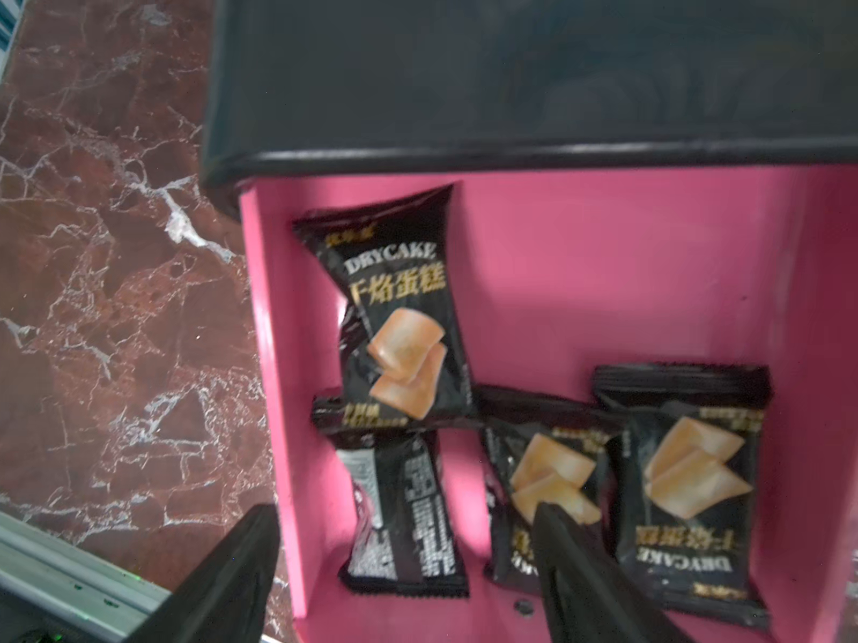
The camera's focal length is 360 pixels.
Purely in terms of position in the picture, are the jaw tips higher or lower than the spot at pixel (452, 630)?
The jaw tips are higher in the picture.
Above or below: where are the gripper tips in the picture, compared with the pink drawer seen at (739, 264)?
The gripper tips appear below the pink drawer seen at (739, 264) in the picture.
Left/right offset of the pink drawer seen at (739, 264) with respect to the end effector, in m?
The lateral move that lines the hand up with the pink drawer seen at (739, 264) is 0.11 m to the right.
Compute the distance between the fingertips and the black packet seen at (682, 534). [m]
The gap between the jaw tips and the black packet seen at (682, 534) is about 0.10 m.
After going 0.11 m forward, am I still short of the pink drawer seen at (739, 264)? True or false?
false
